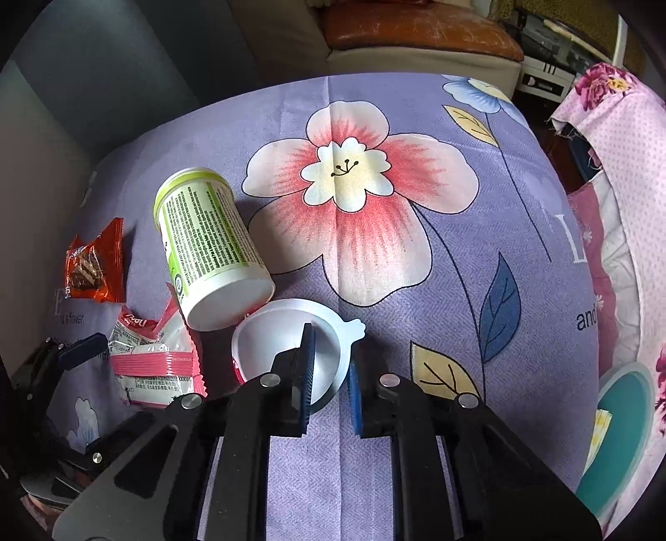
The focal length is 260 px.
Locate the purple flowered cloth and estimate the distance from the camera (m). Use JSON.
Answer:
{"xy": [437, 291], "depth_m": 0.127}

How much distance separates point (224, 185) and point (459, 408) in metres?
0.158

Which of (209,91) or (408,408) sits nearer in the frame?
(408,408)

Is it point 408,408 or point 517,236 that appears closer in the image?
point 408,408

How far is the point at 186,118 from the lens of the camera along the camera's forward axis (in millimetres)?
247

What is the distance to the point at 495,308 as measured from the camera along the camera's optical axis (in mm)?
118

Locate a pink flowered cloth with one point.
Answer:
[620,166]

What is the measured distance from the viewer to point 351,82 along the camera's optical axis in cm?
20.6

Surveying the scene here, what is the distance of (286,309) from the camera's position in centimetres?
12.5

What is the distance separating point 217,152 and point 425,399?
0.785ft

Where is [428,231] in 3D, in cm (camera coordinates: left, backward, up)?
(-5.8, -14.0, 2.2)

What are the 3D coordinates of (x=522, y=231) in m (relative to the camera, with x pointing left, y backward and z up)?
(-0.123, -0.128, 0.024)

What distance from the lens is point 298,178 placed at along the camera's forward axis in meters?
0.171

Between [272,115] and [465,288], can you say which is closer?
[465,288]

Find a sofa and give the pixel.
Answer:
(416, 29)

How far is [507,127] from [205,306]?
258 mm

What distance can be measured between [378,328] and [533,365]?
3.77 inches

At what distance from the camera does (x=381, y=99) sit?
18.9 cm

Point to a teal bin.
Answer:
(620, 428)

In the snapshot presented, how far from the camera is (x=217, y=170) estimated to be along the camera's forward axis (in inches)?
7.62

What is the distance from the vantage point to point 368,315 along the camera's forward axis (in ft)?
0.431

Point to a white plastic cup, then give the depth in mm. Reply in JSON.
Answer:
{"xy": [279, 337], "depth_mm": 129}
